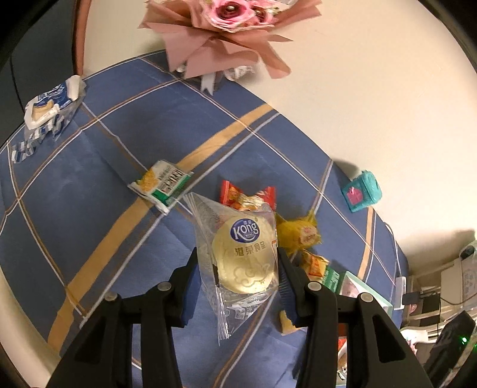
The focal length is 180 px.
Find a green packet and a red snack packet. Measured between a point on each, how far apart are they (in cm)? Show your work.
Green packet: at (164, 181), depth ~ 23.4 cm
Red snack packet: at (232, 197), depth ~ 26.7 cm
Difference in the image plane ~ 9.4 cm
Depth difference = 26.7 - 23.4 = 3.3 cm
Straight-line distance = sqrt(difference in the image plane**2 + depth difference**2) = sqrt(9.4**2 + 3.3**2) = 10.0 cm
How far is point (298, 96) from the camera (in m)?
0.401
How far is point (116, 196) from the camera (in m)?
0.219
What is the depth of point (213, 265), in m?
0.099
